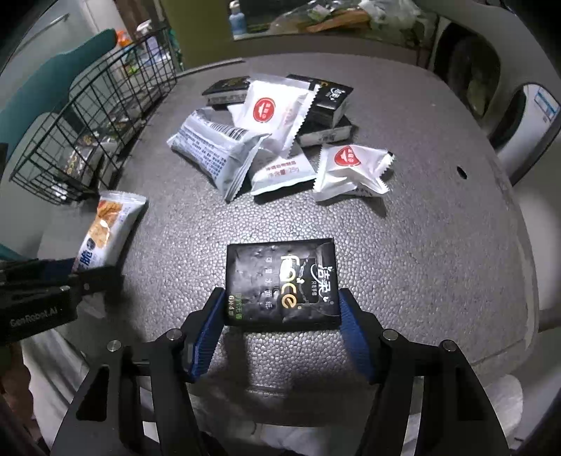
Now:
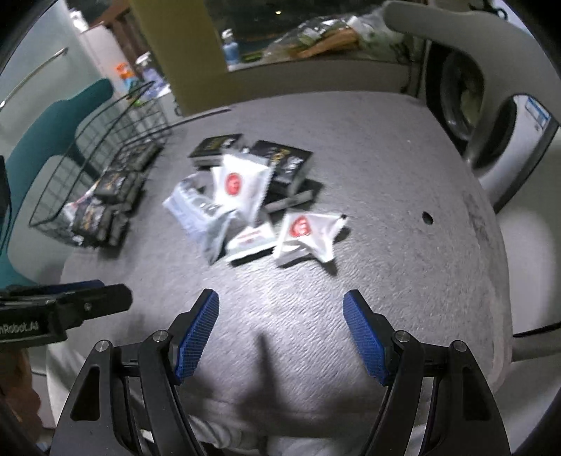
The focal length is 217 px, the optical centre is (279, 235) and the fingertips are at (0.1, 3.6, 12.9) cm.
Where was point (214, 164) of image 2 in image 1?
[231, 102]
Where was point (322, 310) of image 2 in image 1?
[374, 257]
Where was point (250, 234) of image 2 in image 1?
[282, 165]
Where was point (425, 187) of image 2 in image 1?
[455, 144]
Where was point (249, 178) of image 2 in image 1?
[284, 102]
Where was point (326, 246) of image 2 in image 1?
[377, 180]
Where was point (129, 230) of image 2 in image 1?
[122, 175]
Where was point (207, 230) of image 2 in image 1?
[230, 156]
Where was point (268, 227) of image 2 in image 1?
[304, 158]
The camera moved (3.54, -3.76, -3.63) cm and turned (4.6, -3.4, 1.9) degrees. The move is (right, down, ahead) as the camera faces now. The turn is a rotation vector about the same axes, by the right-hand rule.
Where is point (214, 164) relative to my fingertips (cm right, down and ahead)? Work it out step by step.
Same point in image 1: (231, 102)
Lens distortion: too large to triangulate
Depth by eye ~ 24.2 cm
Right of the camera ~ -7.8 cm
Down from the camera ~ -8.5 cm
From the fingertips = (right, down, depth) - fingertips = (-7.8, -8.5, 24.2) - (0.1, 3.6, 12.9) = (-7.9, -12.1, 11.3) cm
Is that point where the fingertips would close? no
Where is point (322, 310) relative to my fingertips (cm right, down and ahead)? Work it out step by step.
Same point in image 1: (374, 257)
Lens distortion: small
With the camera's turn undone = (374, 257) rotated by (-4.6, 3.4, -1.9) degrees = (392, 272)
Disparity in x = 392 - 322 = 70 px
Pixels from centre = 392 - 279 = 113 px
Depth = (focal length * move right - pixels from centre * move ahead) / disparity = (217 * 3.54 - 113 * (-3.63)) / 70 = (768.18 - (-410.19)) / 70 = 1178.37 / 70 = 16.8 cm
Right of the camera ~ 3.6 cm
Down from the camera ~ 6.2 cm
From the fingertips = (right, down, depth) - fingertips = (3.6, 6.2, 16.8) - (0.1, 3.6, 12.9) = (3.5, 2.6, 3.9) cm
Is that point where the fingertips would close? no
